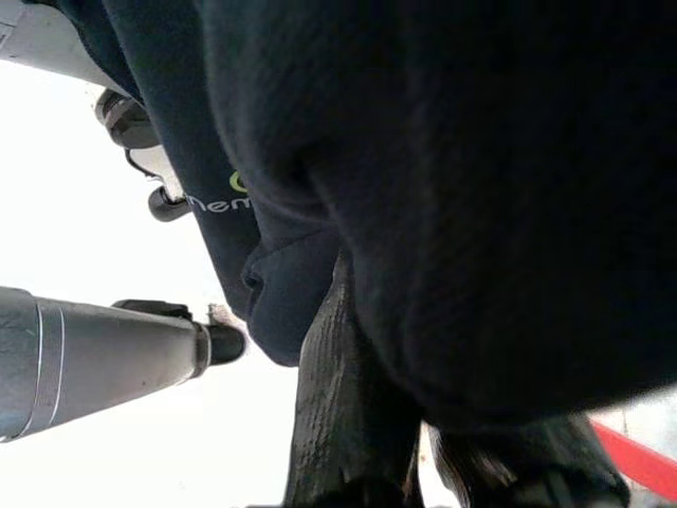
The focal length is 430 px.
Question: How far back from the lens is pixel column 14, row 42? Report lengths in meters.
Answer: 0.262 meters

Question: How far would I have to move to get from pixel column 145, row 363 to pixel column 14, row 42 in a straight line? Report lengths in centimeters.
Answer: 22.3 centimeters

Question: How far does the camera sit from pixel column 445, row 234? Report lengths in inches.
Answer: 2.3 inches

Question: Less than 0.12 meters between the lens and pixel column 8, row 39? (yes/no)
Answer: no

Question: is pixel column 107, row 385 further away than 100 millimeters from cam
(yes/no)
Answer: yes

